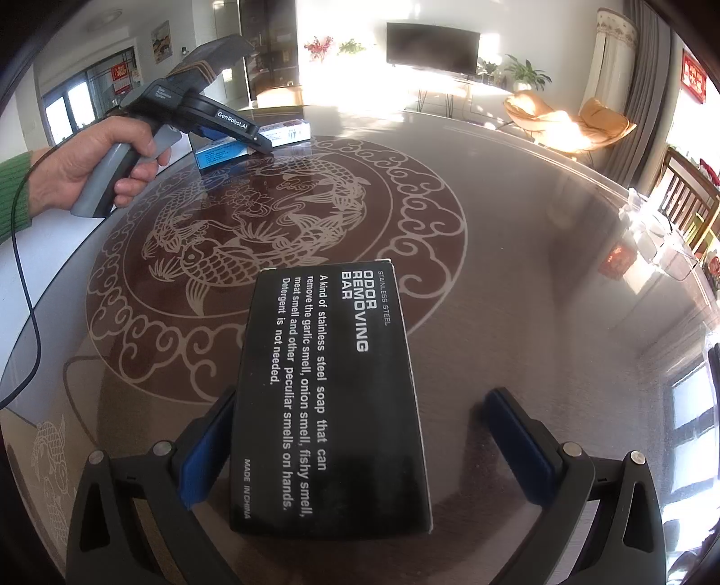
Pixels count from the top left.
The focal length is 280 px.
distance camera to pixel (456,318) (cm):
14.0
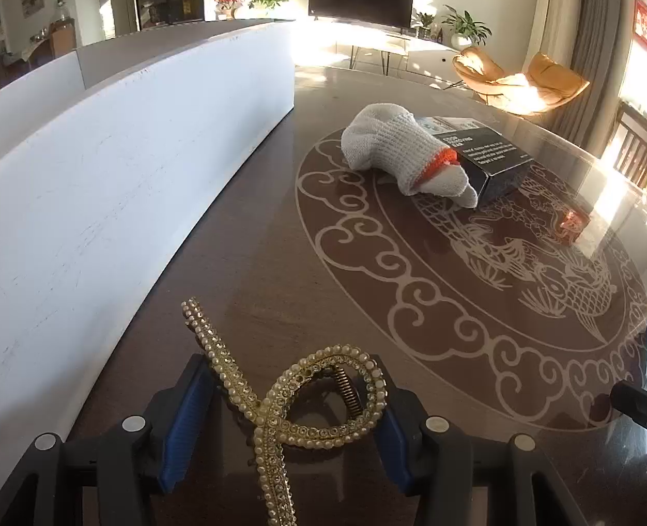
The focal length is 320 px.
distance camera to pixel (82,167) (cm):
8.2
